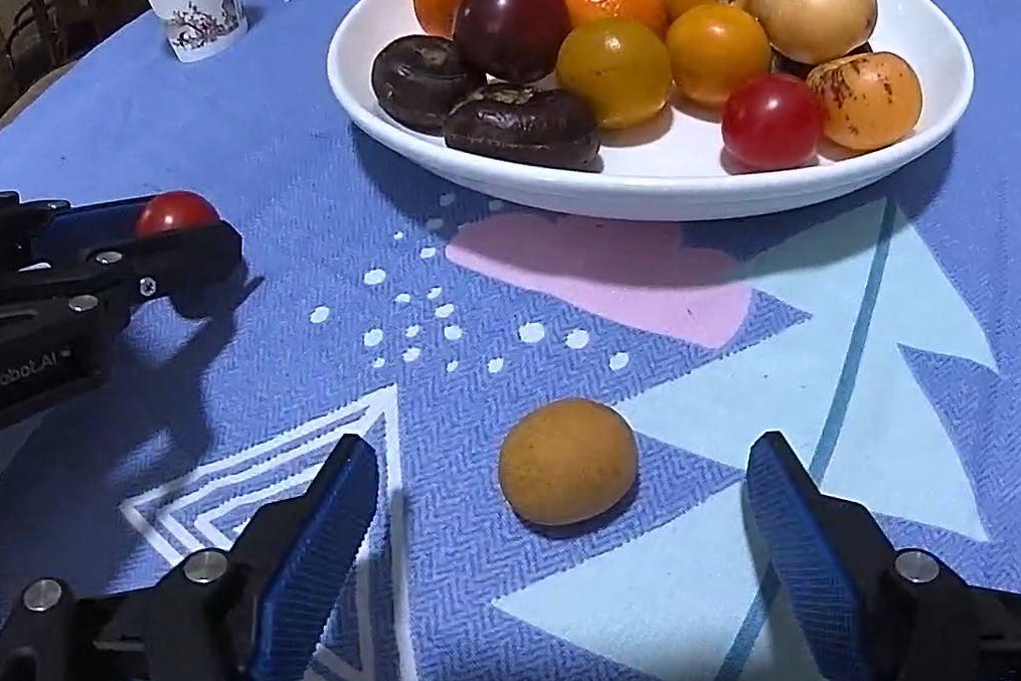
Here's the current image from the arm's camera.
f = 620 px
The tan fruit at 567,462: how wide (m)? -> ~0.029m
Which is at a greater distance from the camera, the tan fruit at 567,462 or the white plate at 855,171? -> the white plate
